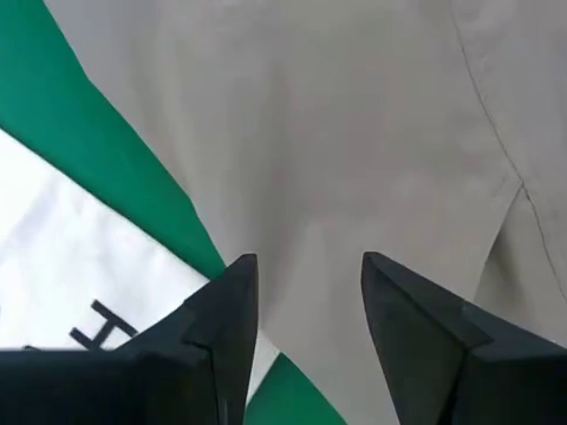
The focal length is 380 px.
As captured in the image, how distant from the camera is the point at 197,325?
65 millimetres

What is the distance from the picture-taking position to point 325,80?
22.5 cm

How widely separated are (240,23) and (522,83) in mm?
173

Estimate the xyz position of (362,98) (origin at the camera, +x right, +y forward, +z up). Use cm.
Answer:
(4.6, 22.5, 6.7)

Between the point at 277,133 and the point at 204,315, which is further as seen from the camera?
the point at 277,133

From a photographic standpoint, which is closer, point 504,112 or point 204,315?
point 204,315

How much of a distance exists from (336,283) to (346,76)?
121 millimetres

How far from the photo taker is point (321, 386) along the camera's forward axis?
0.200m

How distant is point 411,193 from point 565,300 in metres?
0.099

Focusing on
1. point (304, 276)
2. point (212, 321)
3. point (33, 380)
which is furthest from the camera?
point (304, 276)

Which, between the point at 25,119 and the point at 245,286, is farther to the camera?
the point at 25,119

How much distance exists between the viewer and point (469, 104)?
22.6cm

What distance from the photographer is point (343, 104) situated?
0.735 feet

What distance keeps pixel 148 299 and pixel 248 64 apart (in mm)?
147

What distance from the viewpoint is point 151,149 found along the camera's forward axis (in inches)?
8.88

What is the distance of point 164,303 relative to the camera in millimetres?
207

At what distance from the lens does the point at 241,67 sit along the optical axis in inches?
8.81

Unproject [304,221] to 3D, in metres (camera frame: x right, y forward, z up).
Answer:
(0.011, 0.215, -0.005)

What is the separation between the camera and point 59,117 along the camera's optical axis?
0.229 metres

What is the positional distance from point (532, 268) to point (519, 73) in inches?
4.56

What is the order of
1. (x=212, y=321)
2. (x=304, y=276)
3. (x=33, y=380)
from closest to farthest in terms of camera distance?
(x=33, y=380), (x=212, y=321), (x=304, y=276)

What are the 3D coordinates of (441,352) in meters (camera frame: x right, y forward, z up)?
(0.027, 0.065, -0.024)

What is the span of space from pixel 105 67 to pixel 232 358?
0.228 meters
